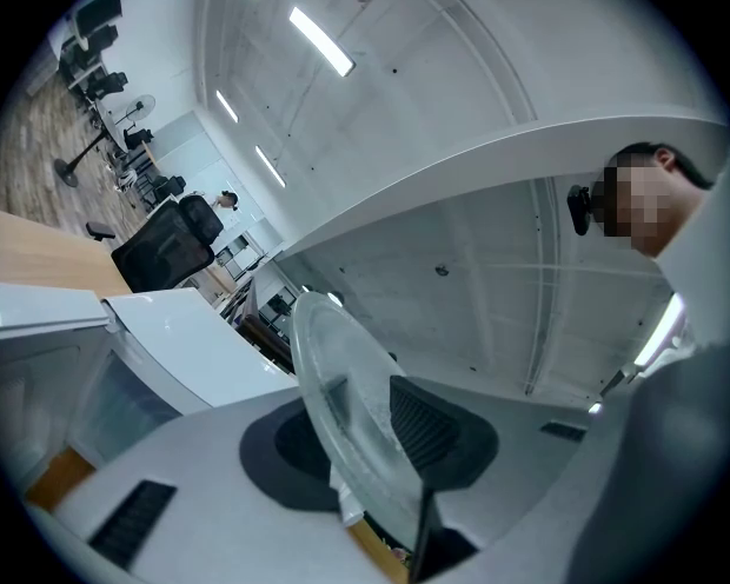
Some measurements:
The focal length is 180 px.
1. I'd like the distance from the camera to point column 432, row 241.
216.5 cm.
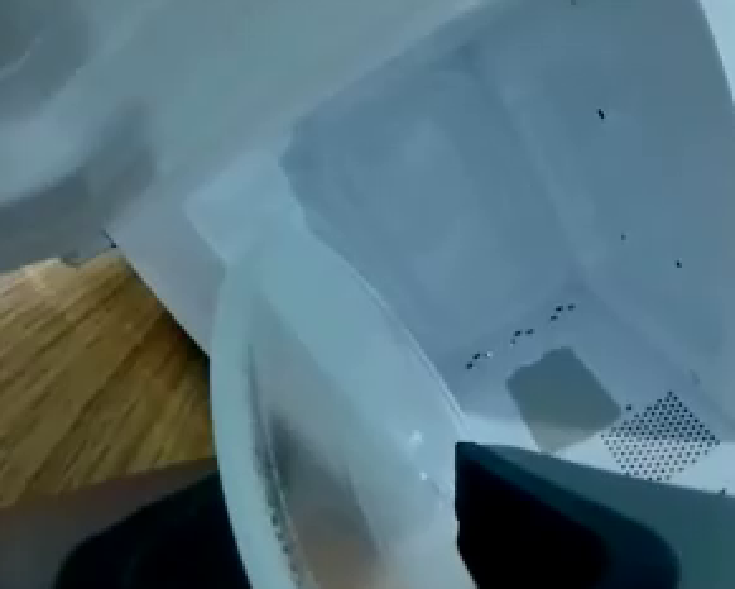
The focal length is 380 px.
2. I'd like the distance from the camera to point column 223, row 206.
11.4 cm.
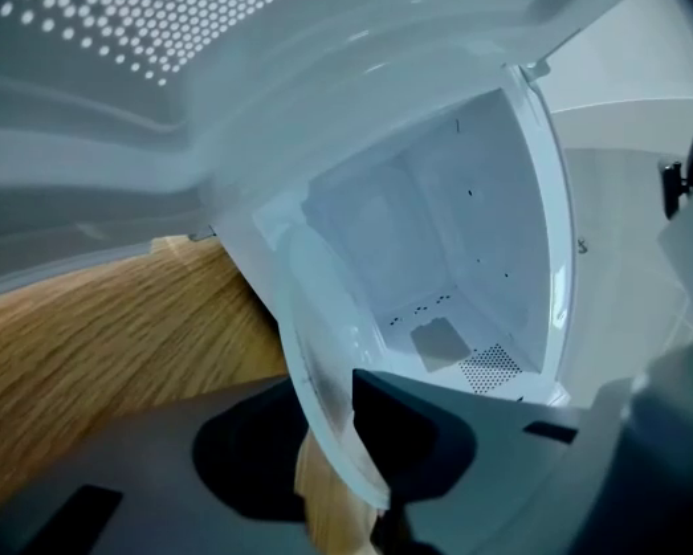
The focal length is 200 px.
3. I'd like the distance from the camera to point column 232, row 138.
5.4 cm.
